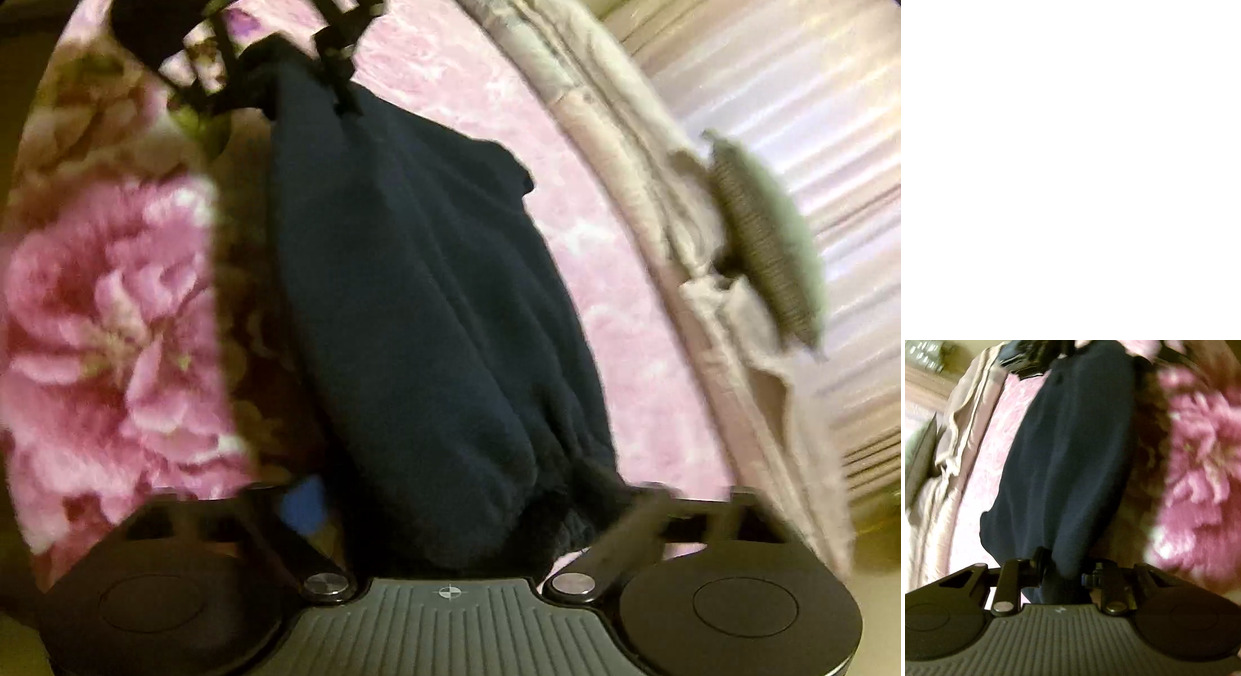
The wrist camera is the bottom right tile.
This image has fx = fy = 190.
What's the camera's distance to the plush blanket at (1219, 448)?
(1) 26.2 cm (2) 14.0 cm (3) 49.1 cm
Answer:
2
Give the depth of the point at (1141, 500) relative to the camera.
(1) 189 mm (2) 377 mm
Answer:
1
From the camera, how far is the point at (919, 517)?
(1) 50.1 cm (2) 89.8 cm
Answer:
1
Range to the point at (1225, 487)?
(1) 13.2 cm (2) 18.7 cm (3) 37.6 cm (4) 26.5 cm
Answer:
1
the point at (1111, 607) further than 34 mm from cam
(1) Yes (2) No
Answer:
1
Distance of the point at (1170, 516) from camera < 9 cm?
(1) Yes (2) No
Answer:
2
